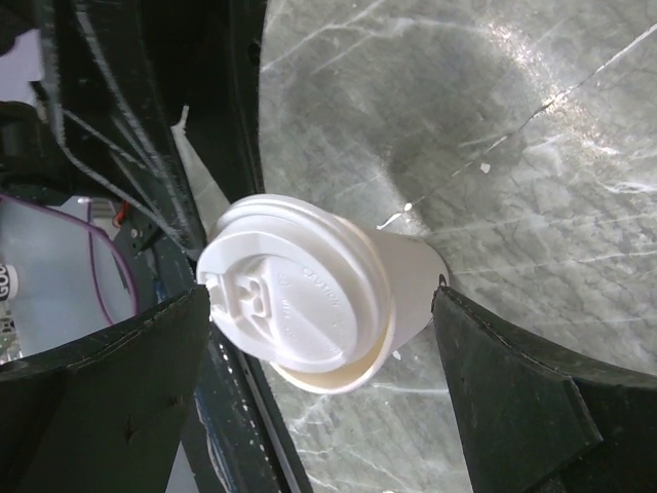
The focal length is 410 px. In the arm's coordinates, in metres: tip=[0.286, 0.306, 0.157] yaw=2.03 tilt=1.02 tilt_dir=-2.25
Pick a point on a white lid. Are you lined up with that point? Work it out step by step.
White lid: at (298, 285)
Going straight down, the gripper lands at: (328, 293)
Gap right in the picture ≈ -0.012 m
Gap up in the picture ≈ 0.003 m
Picture right, in the arm's axes = (cos(yaw), sin(yaw)) = (cos(2.03), sin(2.03)) = (-0.443, 0.896)
Picture up, in the arm's axes = (-sin(yaw), cos(yaw)) = (-0.896, -0.443)
Move = gap right × picture right + gap up × picture up = -0.012 × (-0.443, 0.896) + 0.003 × (-0.896, -0.443) = (0.003, -0.012) m
Target = tip + move = (0.286, 0.306) + (0.003, -0.012) = (0.289, 0.294) m
Length of the move = √(0.003² + (-0.012)²) = 0.012 m
Lined up (within 0.02 m)? 0.012 < 0.02, so yes
